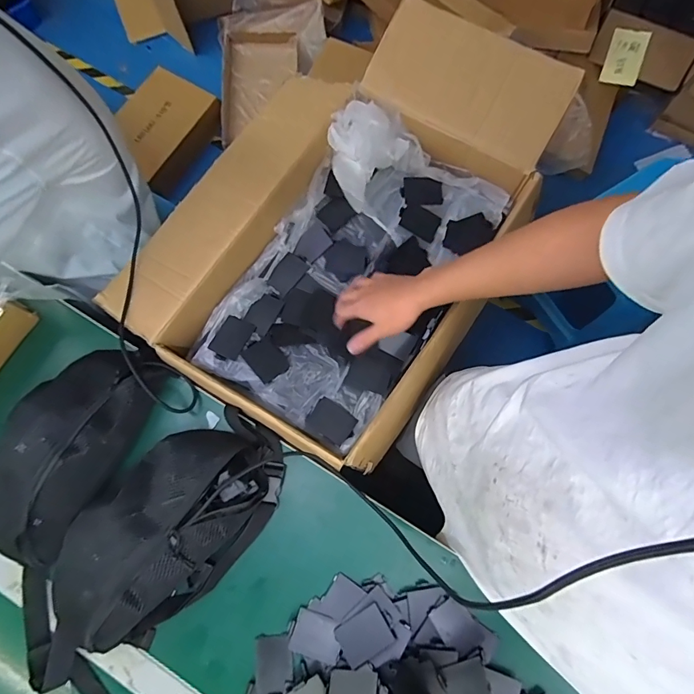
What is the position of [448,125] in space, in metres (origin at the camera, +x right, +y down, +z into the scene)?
(0.153, -0.330, 0.631)

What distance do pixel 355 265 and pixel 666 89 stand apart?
1513mm

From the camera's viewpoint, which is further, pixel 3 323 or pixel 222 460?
pixel 3 323

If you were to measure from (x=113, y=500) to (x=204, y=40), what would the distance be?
6.121 feet

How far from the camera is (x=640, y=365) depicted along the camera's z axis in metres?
0.271

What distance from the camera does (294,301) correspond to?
642mm

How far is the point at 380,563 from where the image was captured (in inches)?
20.90

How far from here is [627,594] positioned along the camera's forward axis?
0.242m

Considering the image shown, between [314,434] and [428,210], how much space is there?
0.389m

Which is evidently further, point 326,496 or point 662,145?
point 662,145

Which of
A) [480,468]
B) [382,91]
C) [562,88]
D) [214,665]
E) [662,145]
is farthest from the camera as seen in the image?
[662,145]

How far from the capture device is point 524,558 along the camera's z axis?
32.9 centimetres

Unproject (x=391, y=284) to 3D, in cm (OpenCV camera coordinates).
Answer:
(5.7, -7.8, 52.9)

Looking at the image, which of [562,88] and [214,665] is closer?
[214,665]

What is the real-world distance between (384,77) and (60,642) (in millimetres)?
874

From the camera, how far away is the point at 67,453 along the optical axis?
49.6cm

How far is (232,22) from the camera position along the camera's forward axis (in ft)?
5.062

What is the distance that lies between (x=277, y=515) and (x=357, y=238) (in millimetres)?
421

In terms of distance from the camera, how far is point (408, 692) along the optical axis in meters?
0.467

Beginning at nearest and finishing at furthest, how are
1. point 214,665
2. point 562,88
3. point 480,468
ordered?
point 480,468
point 214,665
point 562,88

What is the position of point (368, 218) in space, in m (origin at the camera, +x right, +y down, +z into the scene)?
(0.035, -0.205, 0.676)

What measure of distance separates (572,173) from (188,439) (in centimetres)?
152.7

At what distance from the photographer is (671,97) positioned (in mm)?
1430
